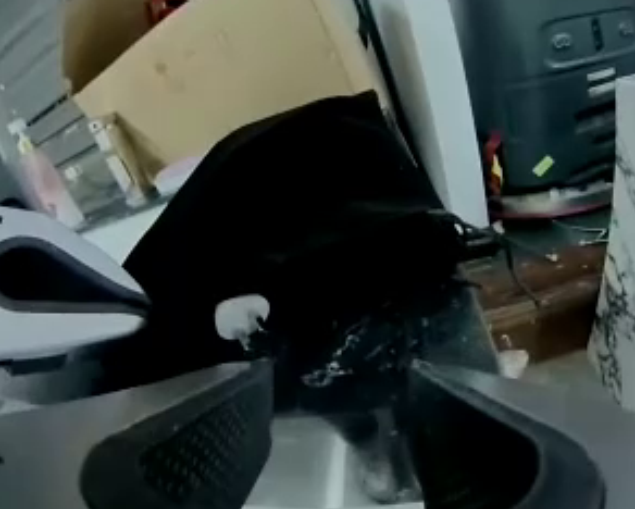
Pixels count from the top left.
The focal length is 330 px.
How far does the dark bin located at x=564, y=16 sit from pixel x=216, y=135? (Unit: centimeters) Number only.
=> 88.5
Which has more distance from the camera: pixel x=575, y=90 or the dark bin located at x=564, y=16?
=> pixel x=575, y=90
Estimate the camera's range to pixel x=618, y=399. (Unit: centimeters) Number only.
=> 65.5
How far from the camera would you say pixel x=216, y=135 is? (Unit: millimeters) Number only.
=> 564
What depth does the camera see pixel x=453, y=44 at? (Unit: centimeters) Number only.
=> 58.9
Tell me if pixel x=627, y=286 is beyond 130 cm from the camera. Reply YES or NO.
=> NO
